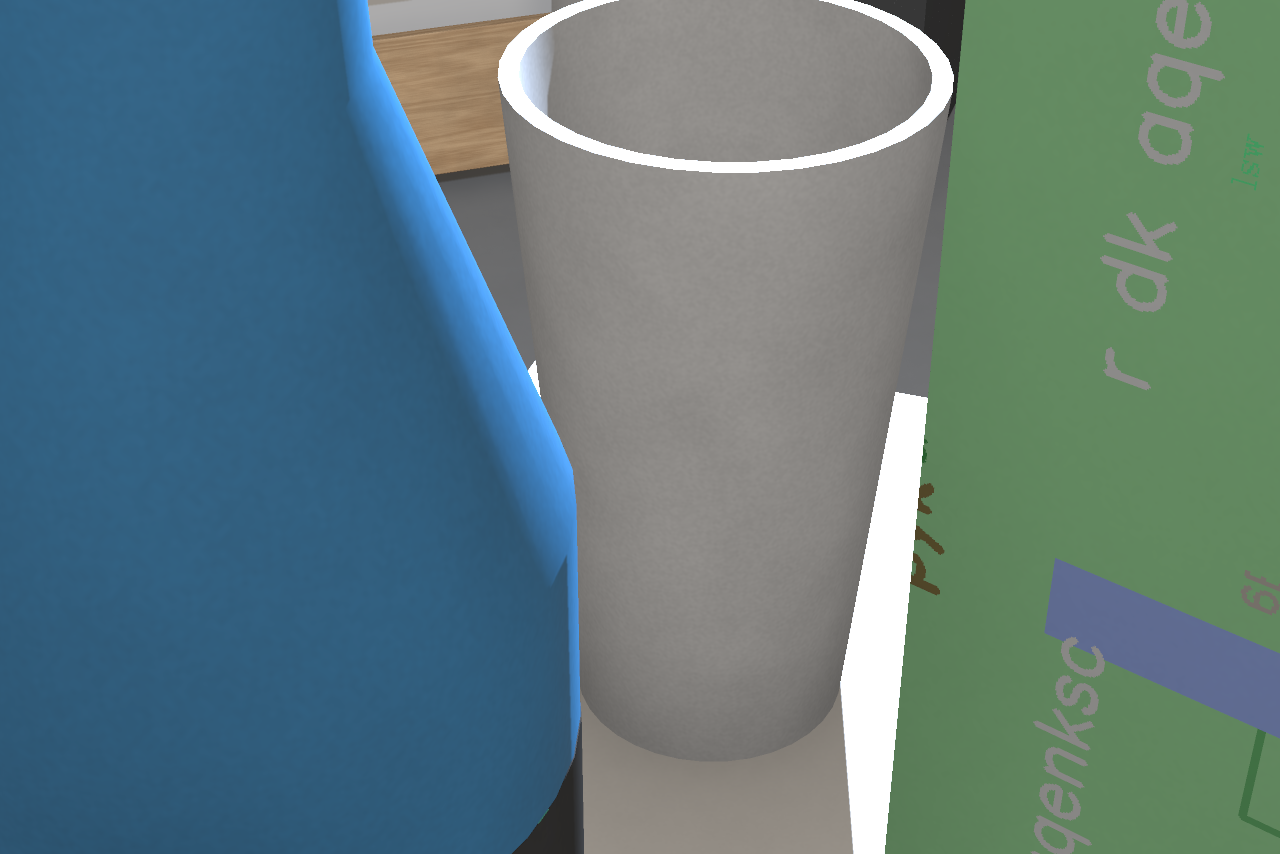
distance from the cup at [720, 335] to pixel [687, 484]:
2.8 centimeters
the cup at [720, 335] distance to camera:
28.9 centimeters
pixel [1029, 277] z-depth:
14.9 centimeters
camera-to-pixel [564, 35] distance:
31.5 centimeters
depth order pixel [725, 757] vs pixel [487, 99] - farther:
pixel [487, 99]
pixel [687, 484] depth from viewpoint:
30.7 centimeters
